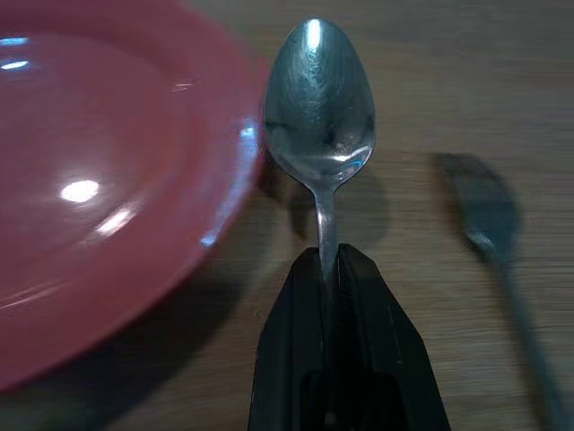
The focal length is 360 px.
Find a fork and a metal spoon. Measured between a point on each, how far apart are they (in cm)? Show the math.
Fork: pixel (489, 211), depth: about 14.3 cm
Metal spoon: pixel (319, 109), depth: about 12.2 cm
Difference in the image plane: about 7.8 cm
Depth difference = 14.3 - 12.2 = 2.1 cm
Total distance = sqrt(difference in the image plane^2 + depth difference^2) = sqrt(7.8^2 + 2.1^2) = 8.1 cm
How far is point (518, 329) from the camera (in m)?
0.115
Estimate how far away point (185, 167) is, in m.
0.127
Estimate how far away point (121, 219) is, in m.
0.116
